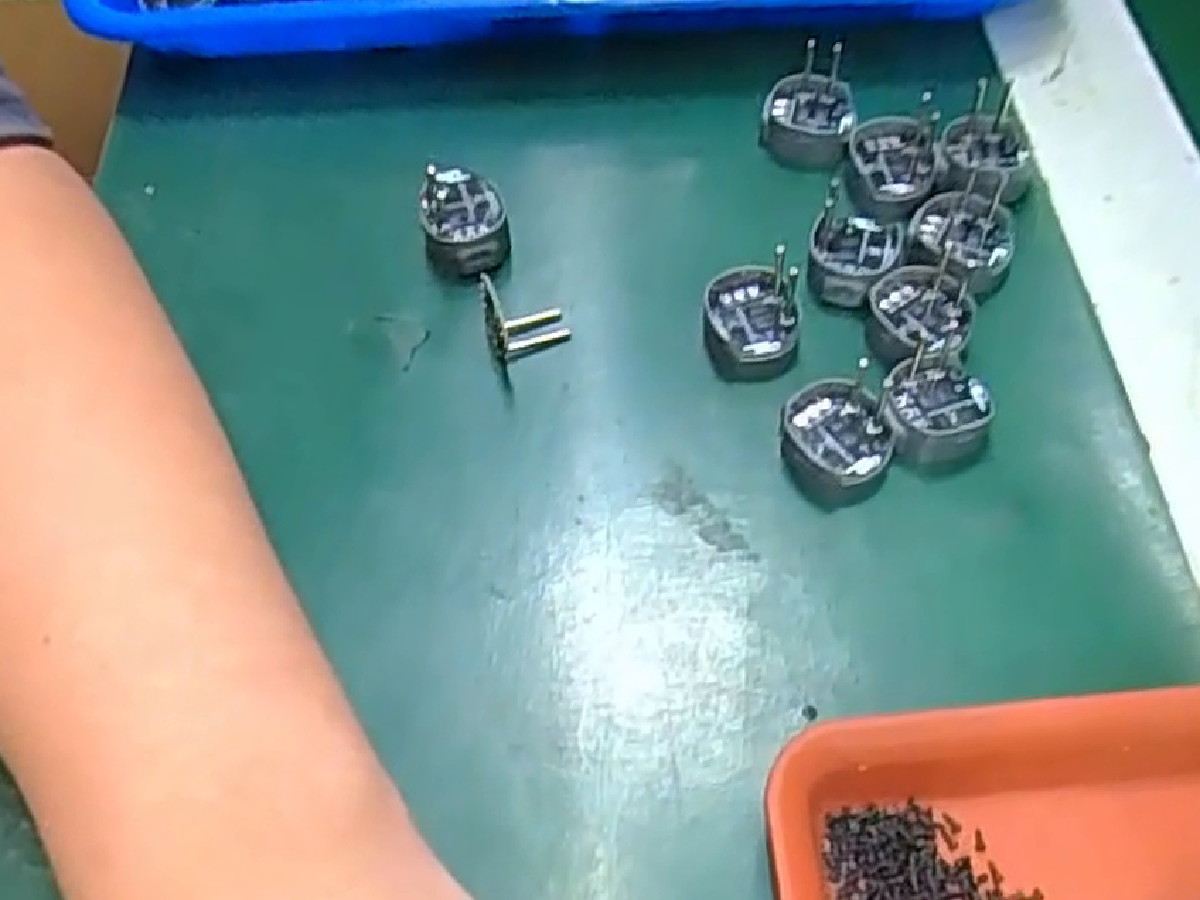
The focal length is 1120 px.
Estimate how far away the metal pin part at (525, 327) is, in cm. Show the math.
Endpoints: (484, 272), (517, 359)
Physical span: about 2.6 cm
Span in the image = sqrt((517 - 484)^2 + (359 - 272)^2) = 93 px
Distance from the camera = focal length * physical span / span in the image = 1120 * 2.6 / 93 = 31.3 cm
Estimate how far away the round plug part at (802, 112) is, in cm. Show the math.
Endpoints: (809, 37), (809, 171)
Physical span: about 4.1 cm
Span in the image = 171 - 37 = 134 px
Distance from the camera = focal length * physical span / span in the image = 1120 * 4.1 / 134 = 34.3 cm
